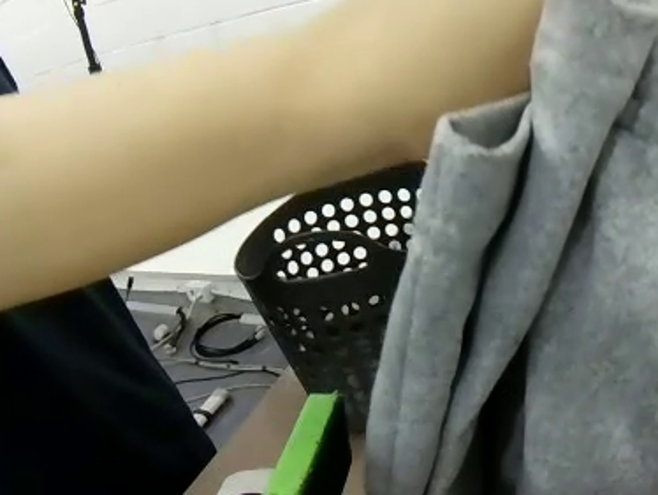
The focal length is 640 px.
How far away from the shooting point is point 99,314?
1.978 feet

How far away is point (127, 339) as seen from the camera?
63.3cm

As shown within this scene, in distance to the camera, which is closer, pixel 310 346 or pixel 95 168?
pixel 95 168

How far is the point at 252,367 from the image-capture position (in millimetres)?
2318

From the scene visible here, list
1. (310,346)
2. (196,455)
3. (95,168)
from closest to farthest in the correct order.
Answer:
(95,168) → (310,346) → (196,455)

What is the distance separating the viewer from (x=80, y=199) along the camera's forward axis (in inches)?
8.02

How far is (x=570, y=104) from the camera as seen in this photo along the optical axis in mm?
106

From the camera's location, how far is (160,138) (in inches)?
7.71

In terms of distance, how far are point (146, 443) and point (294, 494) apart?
55.9cm

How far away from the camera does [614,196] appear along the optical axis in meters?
0.10

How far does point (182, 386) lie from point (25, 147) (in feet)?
7.43

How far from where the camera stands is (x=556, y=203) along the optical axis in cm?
10.3

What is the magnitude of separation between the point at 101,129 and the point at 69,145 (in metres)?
0.01

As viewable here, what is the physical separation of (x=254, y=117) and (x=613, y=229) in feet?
0.40

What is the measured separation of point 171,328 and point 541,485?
2637mm

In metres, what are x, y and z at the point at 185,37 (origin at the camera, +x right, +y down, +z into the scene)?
(-0.519, -0.725, 2.123)

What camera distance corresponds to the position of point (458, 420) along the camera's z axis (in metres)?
0.12

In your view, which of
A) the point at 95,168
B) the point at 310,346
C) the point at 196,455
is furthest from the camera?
the point at 196,455

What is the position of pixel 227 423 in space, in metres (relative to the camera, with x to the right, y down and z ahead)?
(-0.351, 0.598, 2.095)

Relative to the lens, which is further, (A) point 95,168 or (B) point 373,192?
(B) point 373,192

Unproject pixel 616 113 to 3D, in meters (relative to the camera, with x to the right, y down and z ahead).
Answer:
(0.053, -0.024, 0.107)
